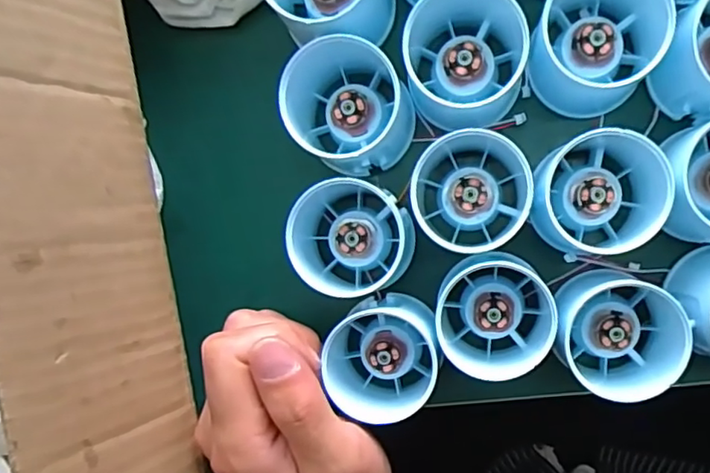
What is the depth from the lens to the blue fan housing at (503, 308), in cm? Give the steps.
Edges: (496, 251), (496, 381)
Actual size across the view: about 6.1 cm
Apparent size = 381 - 251 = 130 px
Focal length: about 580 px
Distance = focal length * actual size / apparent size = 580 * 6.1 / 130 = 27.2 cm
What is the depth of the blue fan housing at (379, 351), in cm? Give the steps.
Edges: (380, 295), (380, 425)
Actual size across the view: about 6.2 cm
Apparent size = 425 - 295 = 130 px
Distance = focal length * actual size / apparent size = 580 * 6.2 / 130 = 27.7 cm
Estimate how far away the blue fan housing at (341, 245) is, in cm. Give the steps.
Edges: (284, 238), (415, 238)
Actual size across the view: about 6.2 cm
Apparent size = 415 - 284 = 131 px
Distance = focal length * actual size / apparent size = 580 * 6.2 / 131 = 27.5 cm
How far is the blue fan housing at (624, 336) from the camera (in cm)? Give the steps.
Edges: (555, 342), (693, 342)
Actual size across the view: about 6.3 cm
Apparent size = 693 - 555 = 138 px
Distance = focal length * actual size / apparent size = 580 * 6.3 / 138 = 26.5 cm
